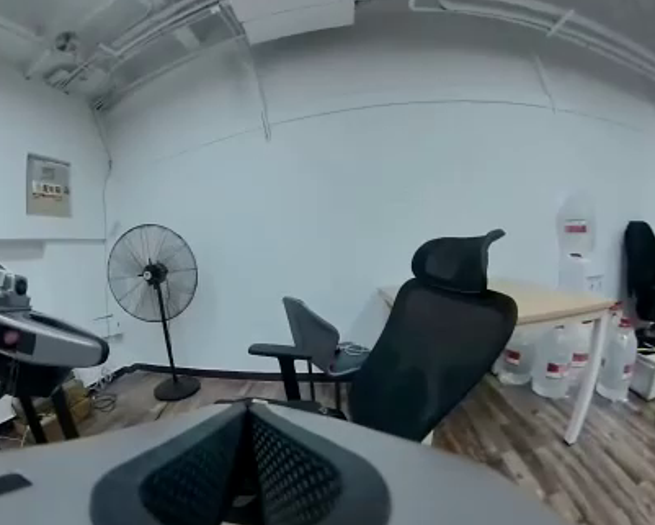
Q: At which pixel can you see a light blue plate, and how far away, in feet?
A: I don't see the light blue plate anywhere in the frame.
Q: camera to point [329, 112] distance pls
Answer in feet. Reply in plain English.
A: It's about 6.2 ft away.
Q: Say the depth of point [110, 311]. Answer in feet. Reply in plain English.
A: It's 6.0 ft away.
Q: Hey, which is nearer the camera, point [286, 77] or the chair near [432, 355]? Reply in plain English.
A: Going with the chair near [432, 355].
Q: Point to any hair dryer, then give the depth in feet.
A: I can't tell, because I don't see any hair dryer.
